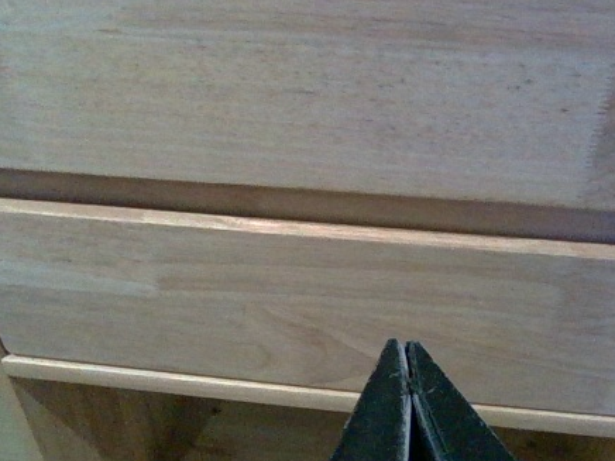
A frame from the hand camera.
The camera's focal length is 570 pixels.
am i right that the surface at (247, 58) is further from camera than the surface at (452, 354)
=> nope
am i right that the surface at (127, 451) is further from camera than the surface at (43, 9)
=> yep
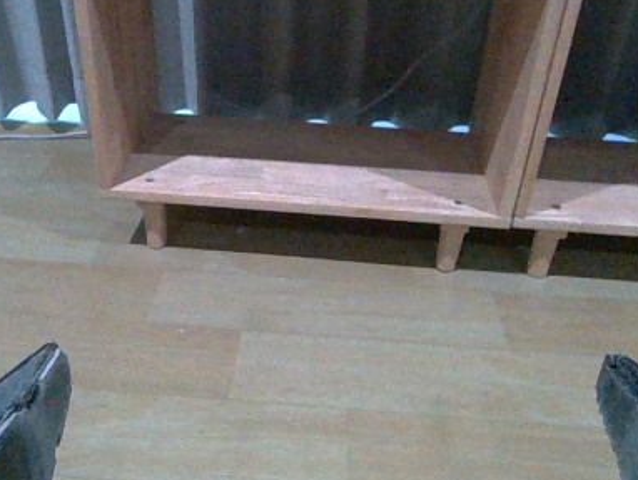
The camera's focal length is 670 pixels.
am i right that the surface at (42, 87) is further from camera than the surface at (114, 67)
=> yep
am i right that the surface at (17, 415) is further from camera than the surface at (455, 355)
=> nope
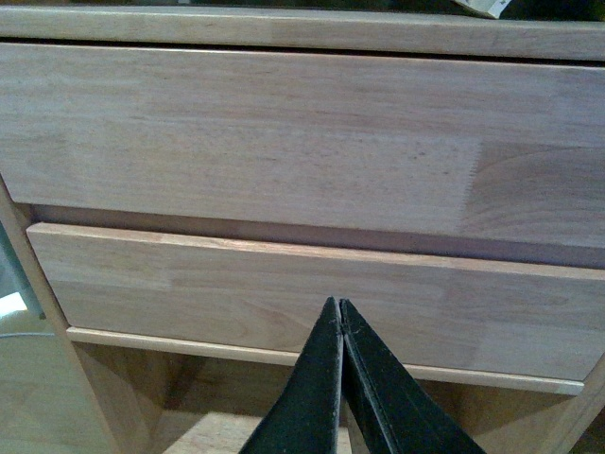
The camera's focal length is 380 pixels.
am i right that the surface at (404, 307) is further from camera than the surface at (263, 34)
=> yep
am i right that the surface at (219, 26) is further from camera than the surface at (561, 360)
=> nope
